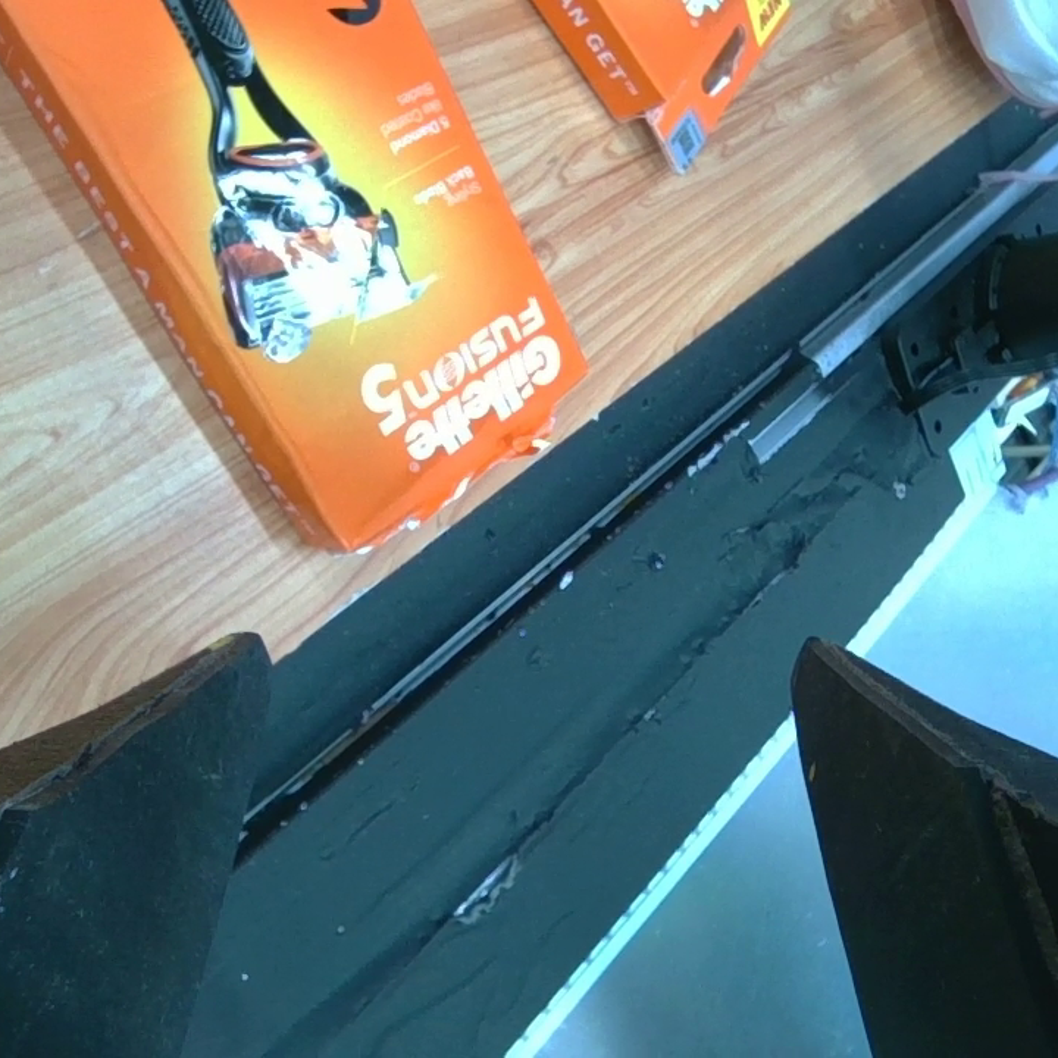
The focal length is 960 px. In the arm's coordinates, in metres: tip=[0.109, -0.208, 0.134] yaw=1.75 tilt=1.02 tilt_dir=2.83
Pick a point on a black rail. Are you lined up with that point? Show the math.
Black rail: pixel (620, 641)
Where the gripper would land if it went straight down: (231, 597)
Gap right in the image ≈ 0.139 m
Gap up in the image ≈ -0.021 m
Image right, in the arm's axes = (cos(yaw), sin(yaw)) = (cos(1.75), sin(1.75)) = (-0.178, 0.984)
Image up, in the arm's axes = (-sin(yaw), cos(yaw)) = (-0.984, -0.178)
Move = gap right × image right + gap up × image up = 0.139 × (-0.178, 0.984) + (-0.021) × (-0.984, -0.178) = (-0.004, 0.141) m
Target = tip + move = (0.109, -0.208) + (-0.004, 0.141) = (0.105, -0.067) m
Distance to move = √((-0.004)² + 0.141²) = 0.141 m
Lined up (within 0.02 m)? 0.141 ≥ 0.02, so no
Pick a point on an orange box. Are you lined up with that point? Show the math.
Orange box: pixel (331, 243)
Where the gripper would land if it went straight down: (231, 597)
Gap right in the image ≈ 0.015 m
Gap up in the image ≈ 0.091 m
Image right, in the arm's axes = (cos(yaw), sin(yaw)) = (cos(1.75), sin(1.75)) = (-0.178, 0.984)
Image up, in the arm's axes = (-sin(yaw), cos(yaw)) = (-0.984, -0.178)
Move = gap right × image right + gap up × image up = 0.015 × (-0.178, 0.984) + 0.091 × (-0.984, -0.178) = (-0.092, -0.001) m
Target = tip + move = (0.109, -0.208) + (-0.092, -0.001) = (0.017, -0.209) m
Distance to move = √((-0.092)² + (-0.001)²) = 0.092 m
Lined up (within 0.02 m)? 0.092 ≥ 0.02, so no
